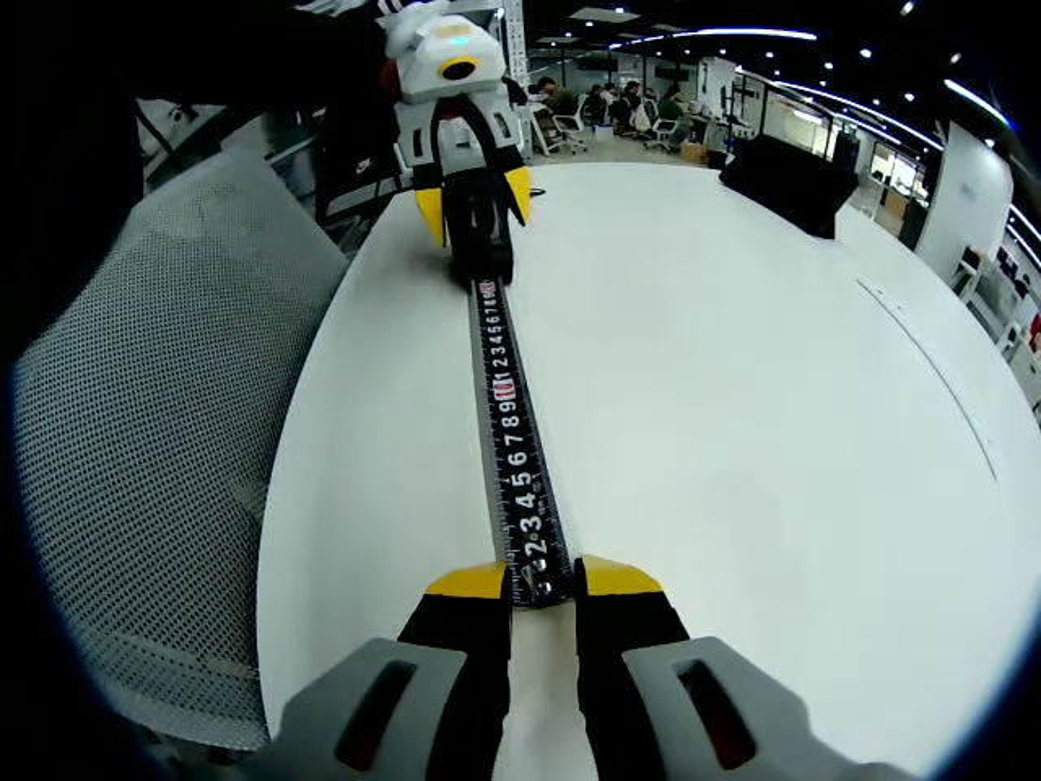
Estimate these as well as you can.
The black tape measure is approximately 0.9 in in width.
